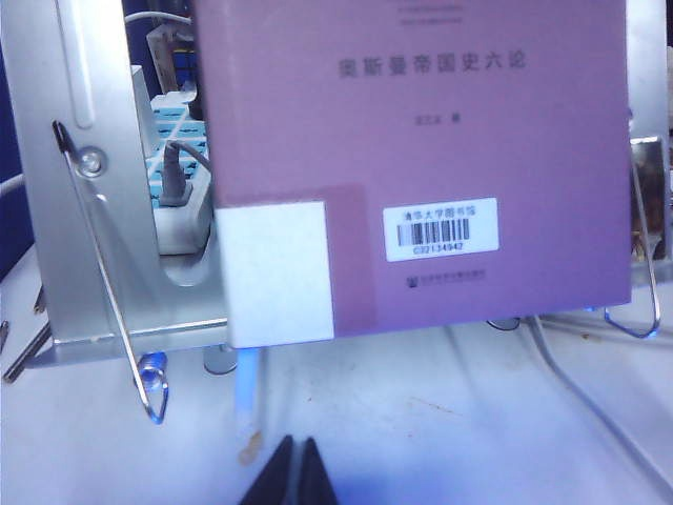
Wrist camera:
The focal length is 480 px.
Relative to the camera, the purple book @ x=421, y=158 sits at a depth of 15.6 centimetres.
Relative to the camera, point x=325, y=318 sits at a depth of 15.7 centimetres.
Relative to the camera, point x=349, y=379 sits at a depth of 25.7 centimetres.
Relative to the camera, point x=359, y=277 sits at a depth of 15.7 centimetres.
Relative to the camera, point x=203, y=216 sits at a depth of 34.2 centimetres.
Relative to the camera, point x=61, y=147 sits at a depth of 17.7 centimetres.
